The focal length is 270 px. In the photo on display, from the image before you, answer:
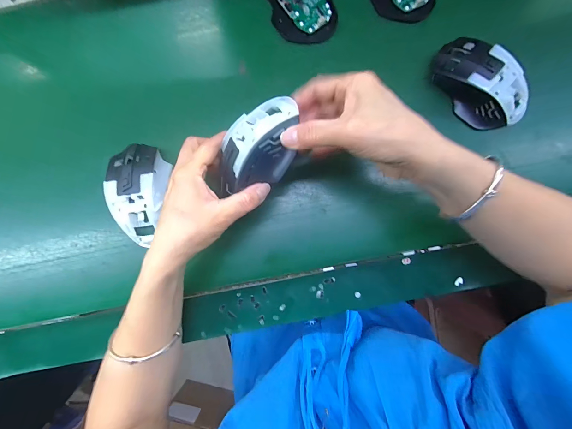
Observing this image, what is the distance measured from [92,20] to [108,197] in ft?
0.79

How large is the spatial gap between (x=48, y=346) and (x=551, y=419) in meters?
0.48

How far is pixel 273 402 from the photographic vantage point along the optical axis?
9.57 inches

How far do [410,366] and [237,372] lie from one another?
347mm

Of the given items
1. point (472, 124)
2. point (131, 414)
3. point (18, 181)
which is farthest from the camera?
point (18, 181)

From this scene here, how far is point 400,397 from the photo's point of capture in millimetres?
208

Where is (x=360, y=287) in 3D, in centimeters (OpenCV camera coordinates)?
(8.6, 8.4, 31.2)

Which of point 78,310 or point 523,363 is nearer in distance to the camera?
point 523,363

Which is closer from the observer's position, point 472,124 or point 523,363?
point 523,363

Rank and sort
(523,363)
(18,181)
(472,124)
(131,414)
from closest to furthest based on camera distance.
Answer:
(523,363) → (131,414) → (472,124) → (18,181)

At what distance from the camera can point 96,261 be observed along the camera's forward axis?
0.33 metres

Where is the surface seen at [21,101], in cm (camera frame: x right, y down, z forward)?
(-36.1, -15.4, 37.0)

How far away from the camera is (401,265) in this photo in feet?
1.02

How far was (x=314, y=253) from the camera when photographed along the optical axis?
32.3 centimetres

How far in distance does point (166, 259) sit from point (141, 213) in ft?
0.31

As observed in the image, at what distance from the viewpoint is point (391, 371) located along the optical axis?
235 mm

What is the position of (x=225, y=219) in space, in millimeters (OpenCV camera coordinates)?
(-53, 5, 239)

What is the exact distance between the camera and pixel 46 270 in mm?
327

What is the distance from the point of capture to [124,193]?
0.962 ft

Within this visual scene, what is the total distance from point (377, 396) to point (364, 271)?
0.13 meters

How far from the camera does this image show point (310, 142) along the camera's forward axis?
208mm

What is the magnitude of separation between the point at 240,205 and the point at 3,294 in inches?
13.18

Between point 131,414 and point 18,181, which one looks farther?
point 18,181
